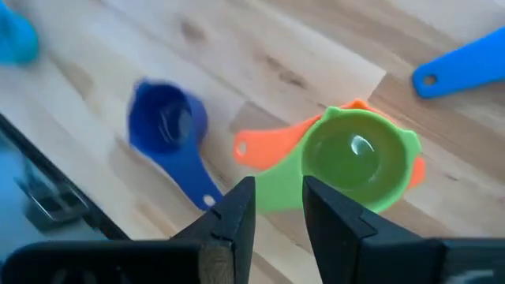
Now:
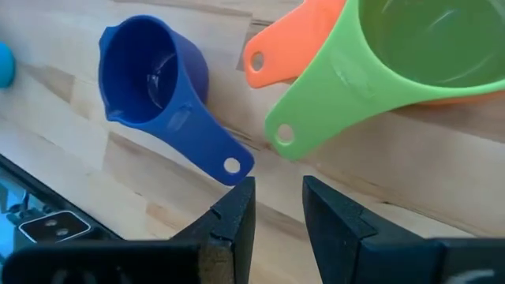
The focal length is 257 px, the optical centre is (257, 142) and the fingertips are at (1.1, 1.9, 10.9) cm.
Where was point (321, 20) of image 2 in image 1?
[287, 142]
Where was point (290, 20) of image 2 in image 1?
[270, 136]
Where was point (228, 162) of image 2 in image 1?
[207, 197]
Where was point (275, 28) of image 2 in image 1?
[260, 136]
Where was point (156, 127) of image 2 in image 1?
[163, 161]
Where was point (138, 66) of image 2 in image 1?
[156, 108]
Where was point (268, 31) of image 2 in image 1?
[254, 136]
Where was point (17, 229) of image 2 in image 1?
[31, 200]
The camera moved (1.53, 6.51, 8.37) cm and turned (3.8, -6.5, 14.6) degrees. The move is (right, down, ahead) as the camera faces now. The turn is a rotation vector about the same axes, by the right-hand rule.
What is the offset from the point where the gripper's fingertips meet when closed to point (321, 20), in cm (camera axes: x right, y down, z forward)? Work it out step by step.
Match in image 1: (287, 142)
Lens distortion: small
With the camera's turn undone = (287, 142) rotated by (-3.8, 6.5, -14.6) degrees = (318, 148)
Parallax in y = 148 - 20 = 128 px
Pixels from centre = 148 - 142 = 6 px
Depth = (focal length * move down - pixels from centre * move ahead) / parallax = (257 * 6.51 - 6 * 8.37) / 128 = (1673.07 - 50.22) / 128 = 1622.85 / 128 = 12.7 cm
Right of the camera = (x - centre x) * depth / focal length = (321 - 257) * 12.7 / 257 = 3.2 cm
Down from the camera = (y - centre y) * depth / focal length = (20 - 142) * 12.7 / 257 = -6.0 cm
From the fingertips = (right, down, depth) - fingertips = (3.2, -6.0, 12.7) - (1.1, 1.9, 10.9) = (2.1, -7.9, 1.8) cm
Would the fingertips close on that exact spot? no
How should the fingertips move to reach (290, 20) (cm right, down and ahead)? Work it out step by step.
Match in image 1: (270, 136)
Lens distortion: small
With the camera's turn undone = (270, 136) rotated by (-3.8, 6.5, -14.6) degrees = (299, 146)
Parallax in y = 146 - 20 = 126 px
Pixels from centre = 146 - 142 = 4 px
Depth = (focal length * move down - pixels from centre * move ahead) / parallax = (257 * 6.51 - 4 * 8.37) / 126 = (1673.07 - 33.48) / 126 = 1639.59 / 126 = 13.0 cm
Right of the camera = (x - centre x) * depth / focal length = (290 - 257) * 13.0 / 257 = 1.7 cm
Down from the camera = (y - centre y) * depth / focal length = (20 - 142) * 13.0 / 257 = -6.2 cm
From the fingertips = (right, down, depth) - fingertips = (1.7, -6.2, 13.0) - (1.1, 1.9, 10.9) = (0.6, -8.1, 2.1) cm
Would the fingertips close on that exact spot? no
